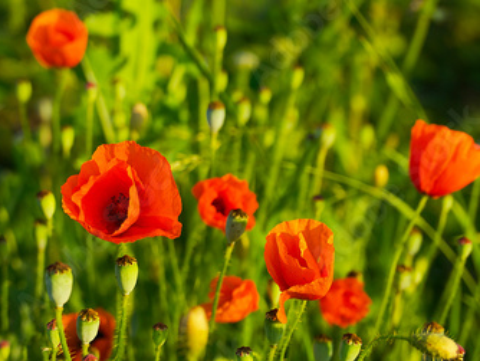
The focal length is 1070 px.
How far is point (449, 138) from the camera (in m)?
0.502
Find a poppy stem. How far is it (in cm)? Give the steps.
Location: (395, 265)
Edge pixels: (371, 334), (423, 196)
Size in pixels = √((423 − 371)² + (334 − 196)²) = 147 px
True size ≈ 7.5 cm
Depth = focal length × true size / size in pixels = 1070 × 7.5 / 147 = 54.6 cm
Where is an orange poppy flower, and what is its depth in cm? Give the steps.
Location: (124, 194)
Edge pixels: (63, 184), (180, 203)
Size in pixels = √((180 − 63)² + (203 − 184)²) = 119 px
True size ≈ 5.1 cm
Depth = focal length × true size / size in pixels = 1070 × 5.1 / 119 = 45.9 cm
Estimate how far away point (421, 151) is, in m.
0.514
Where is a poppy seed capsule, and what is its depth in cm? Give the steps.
Location: (59, 284)
Edge pixels: (58, 262), (59, 307)
Size in pixels = √((59 − 58)² + (307 − 262)²) = 45 px
True size ≈ 1.9 cm
Depth = focal length × true size / size in pixels = 1070 × 1.9 / 45 = 45.2 cm
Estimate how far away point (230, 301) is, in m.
0.522
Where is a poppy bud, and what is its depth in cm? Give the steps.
Location: (196, 331)
Edge pixels: (194, 358), (196, 307)
Size in pixels = √((196 − 194)² + (358 − 307)²) = 51 px
True size ≈ 2.5 cm
Depth = focal length × true size / size in pixels = 1070 × 2.5 / 51 = 52.5 cm
